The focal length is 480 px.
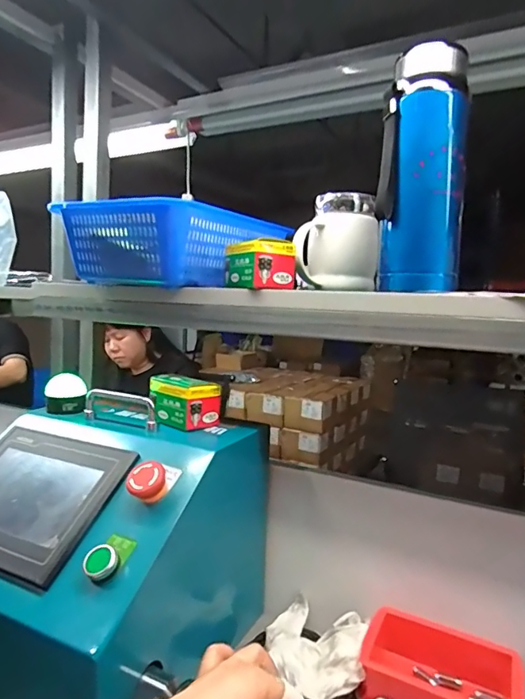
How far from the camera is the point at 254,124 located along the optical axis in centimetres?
96.6

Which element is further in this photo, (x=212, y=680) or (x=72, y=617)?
(x=72, y=617)

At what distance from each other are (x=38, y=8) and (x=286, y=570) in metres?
0.952

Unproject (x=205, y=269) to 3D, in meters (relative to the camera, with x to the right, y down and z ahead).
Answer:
(-0.069, -0.097, 0.583)

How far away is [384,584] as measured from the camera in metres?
0.568

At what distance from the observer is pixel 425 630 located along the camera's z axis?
21.19 inches

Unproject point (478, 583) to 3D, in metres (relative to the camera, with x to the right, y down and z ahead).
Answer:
(0.234, 0.254, 0.517)

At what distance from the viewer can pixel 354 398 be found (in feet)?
8.962

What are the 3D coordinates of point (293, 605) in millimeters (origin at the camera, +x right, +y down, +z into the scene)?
(39, 327, 610)

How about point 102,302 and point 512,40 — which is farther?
point 512,40

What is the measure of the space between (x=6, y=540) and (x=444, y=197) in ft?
1.737

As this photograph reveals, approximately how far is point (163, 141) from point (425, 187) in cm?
83.7

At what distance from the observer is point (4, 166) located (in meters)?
1.363

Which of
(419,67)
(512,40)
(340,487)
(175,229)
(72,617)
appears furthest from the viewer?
(512,40)

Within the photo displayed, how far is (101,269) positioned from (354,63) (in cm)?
58.9

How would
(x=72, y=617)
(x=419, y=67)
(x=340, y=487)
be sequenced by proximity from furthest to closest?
(x=340, y=487) > (x=419, y=67) > (x=72, y=617)

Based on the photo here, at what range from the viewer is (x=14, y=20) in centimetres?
73.3

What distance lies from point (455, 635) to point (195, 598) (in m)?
0.314

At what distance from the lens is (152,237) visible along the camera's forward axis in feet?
1.761

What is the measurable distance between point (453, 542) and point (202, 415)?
316 mm

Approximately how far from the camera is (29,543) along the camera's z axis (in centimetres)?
45.0

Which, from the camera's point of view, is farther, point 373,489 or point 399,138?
point 373,489

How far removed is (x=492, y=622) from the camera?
0.520 m
